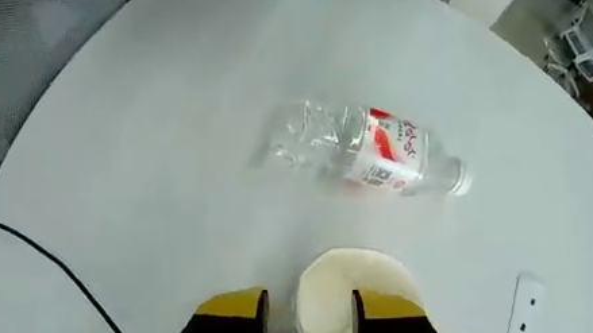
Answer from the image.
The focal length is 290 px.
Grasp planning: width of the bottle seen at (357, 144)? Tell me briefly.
2.3 inches wide.
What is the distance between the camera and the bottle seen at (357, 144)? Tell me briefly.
I'd estimate 7.6 inches.
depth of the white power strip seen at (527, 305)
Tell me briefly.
8.4 inches or so.
